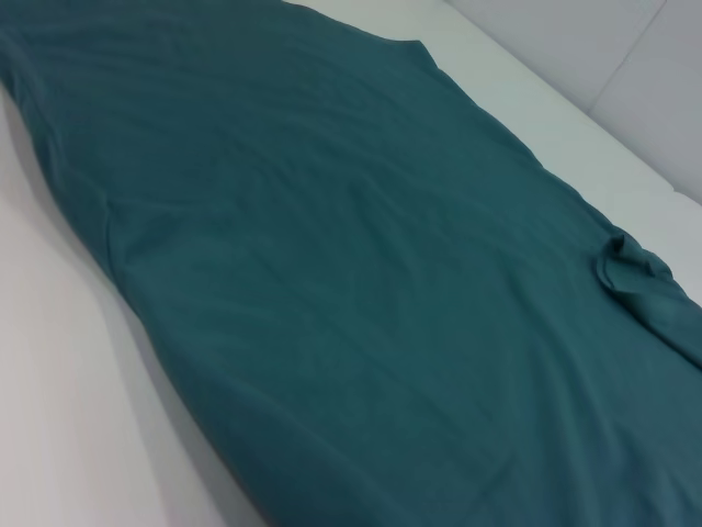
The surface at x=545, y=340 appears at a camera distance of 41.1 cm.
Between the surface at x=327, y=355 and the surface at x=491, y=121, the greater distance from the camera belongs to the surface at x=491, y=121.
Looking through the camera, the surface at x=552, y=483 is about 31.3 cm away.
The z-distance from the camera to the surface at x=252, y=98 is 50.2 cm.
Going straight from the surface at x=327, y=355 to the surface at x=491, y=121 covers 50.3 cm.
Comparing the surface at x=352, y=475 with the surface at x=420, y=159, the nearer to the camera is the surface at x=352, y=475.
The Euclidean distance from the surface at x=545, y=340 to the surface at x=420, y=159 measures 21.0 cm.
